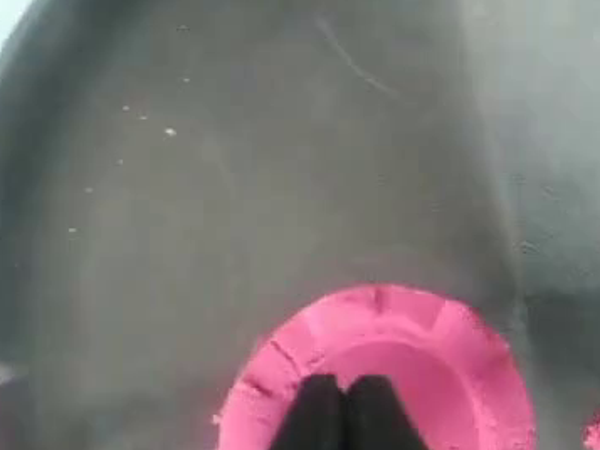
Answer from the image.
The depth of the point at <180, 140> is 20.0cm.
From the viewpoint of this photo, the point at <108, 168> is 19.6cm away.
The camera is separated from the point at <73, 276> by 18.9cm.
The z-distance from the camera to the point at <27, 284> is 18.8cm.
